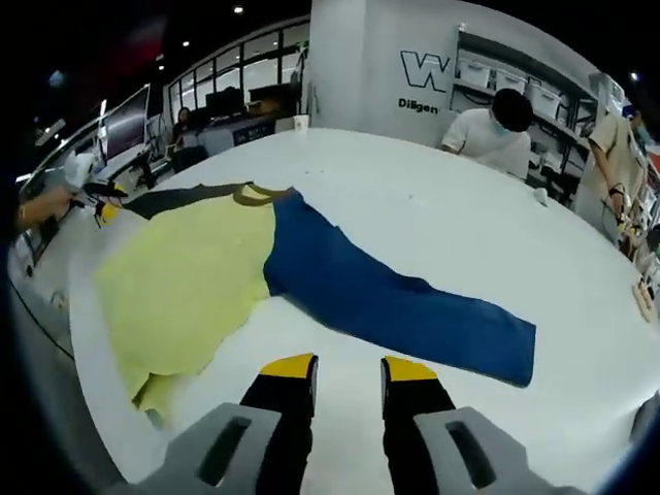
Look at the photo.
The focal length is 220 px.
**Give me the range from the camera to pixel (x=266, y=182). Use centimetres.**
43.5 cm.

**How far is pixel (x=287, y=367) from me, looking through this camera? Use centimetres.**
8.7 cm.

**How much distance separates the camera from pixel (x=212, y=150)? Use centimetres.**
190.9 cm.

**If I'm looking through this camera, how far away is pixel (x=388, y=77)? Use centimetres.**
180.3 cm.

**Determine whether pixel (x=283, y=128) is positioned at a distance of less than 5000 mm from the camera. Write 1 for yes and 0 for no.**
1

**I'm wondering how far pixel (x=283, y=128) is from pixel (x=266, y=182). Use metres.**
2.212 m.

